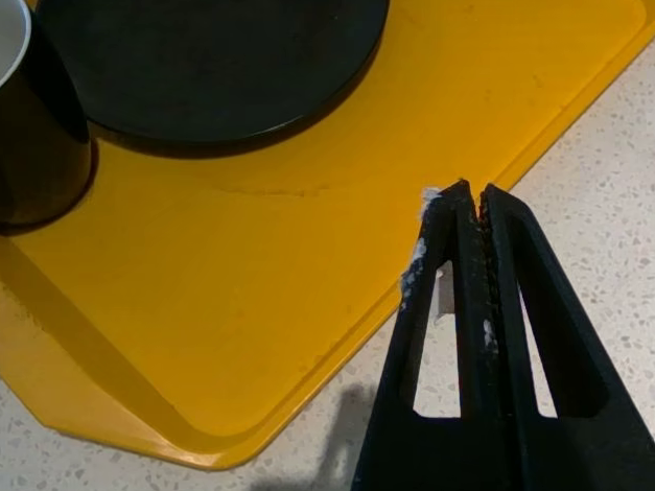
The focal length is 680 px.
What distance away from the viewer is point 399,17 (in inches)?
16.23

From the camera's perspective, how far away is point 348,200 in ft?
1.172

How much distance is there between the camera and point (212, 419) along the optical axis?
31.3cm

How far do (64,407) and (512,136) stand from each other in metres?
0.254

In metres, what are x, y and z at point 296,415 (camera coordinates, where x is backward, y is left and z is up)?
(-0.303, 0.013, -0.074)

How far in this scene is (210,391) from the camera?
31.9cm

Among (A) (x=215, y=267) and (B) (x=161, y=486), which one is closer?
(B) (x=161, y=486)

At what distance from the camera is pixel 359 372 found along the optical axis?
12.46 inches

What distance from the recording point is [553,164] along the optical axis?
35.6 cm

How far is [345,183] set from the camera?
36.2 centimetres

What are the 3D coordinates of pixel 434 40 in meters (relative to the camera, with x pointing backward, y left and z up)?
(-0.402, -0.064, 0.123)

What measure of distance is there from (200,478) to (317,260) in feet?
0.371

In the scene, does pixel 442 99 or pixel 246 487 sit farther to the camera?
pixel 442 99

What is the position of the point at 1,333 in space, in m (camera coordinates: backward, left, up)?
(-0.313, 0.139, -0.038)

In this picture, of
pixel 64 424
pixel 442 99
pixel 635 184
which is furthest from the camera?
pixel 442 99

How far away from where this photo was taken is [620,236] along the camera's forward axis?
1.093 ft

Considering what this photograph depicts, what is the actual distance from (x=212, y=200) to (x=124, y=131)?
0.187 feet

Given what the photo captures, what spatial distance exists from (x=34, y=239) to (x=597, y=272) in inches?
11.18

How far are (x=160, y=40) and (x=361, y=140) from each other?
0.438ft

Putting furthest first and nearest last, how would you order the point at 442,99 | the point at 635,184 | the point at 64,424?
the point at 442,99 > the point at 635,184 > the point at 64,424

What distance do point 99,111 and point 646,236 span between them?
29.4cm

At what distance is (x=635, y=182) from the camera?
13.63 inches
